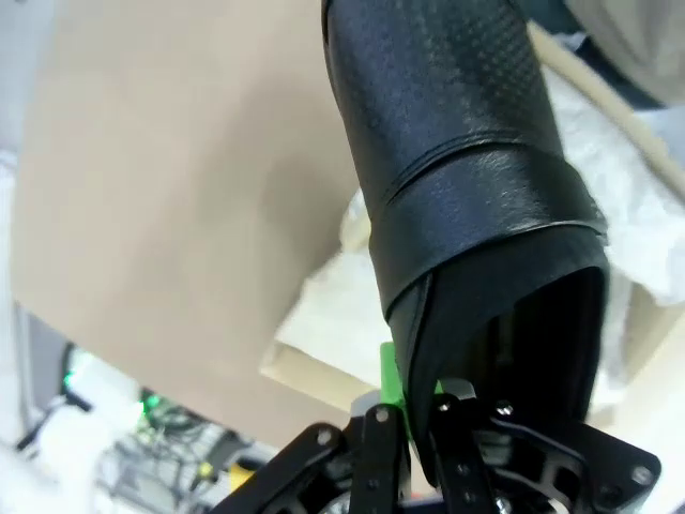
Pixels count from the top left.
> Do you think the brown table near <162, 213> or the black shoe near <460, 183> is closer to the camera?
The black shoe
> What's the depth of the box near <310, 369> in this frame in centimetres? A rough figure will do. Spell it out.
Forty-five centimetres
> Estimate the camera's range to the point at <554, 214>. Answer in centimetres. A rough figure will do. Spell it out.
Nine centimetres
